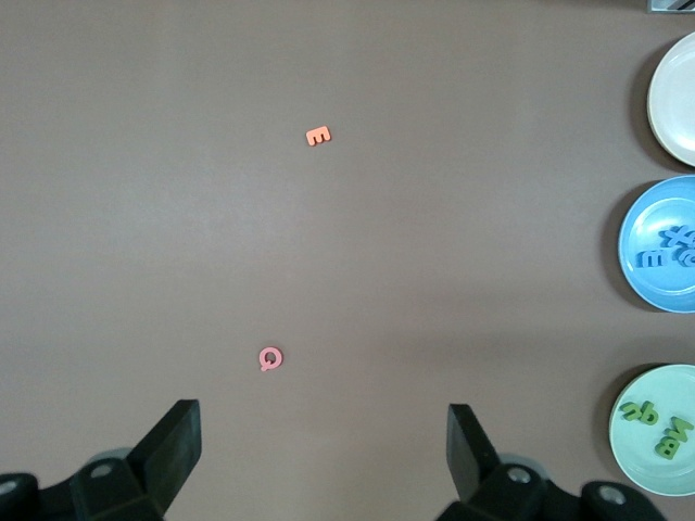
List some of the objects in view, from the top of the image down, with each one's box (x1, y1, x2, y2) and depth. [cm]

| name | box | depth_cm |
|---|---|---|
| orange letter m | [306, 126, 331, 147] | 61.1 |
| blue plate | [618, 175, 695, 313] | 61.4 |
| blue letter | [640, 250, 668, 267] | 61.4 |
| white plate | [609, 365, 695, 496] | 62.3 |
| green letter | [640, 402, 659, 425] | 62.4 |
| green letter | [620, 403, 642, 421] | 62.4 |
| green letter | [666, 417, 695, 442] | 62.6 |
| green letter | [655, 437, 680, 460] | 62.7 |

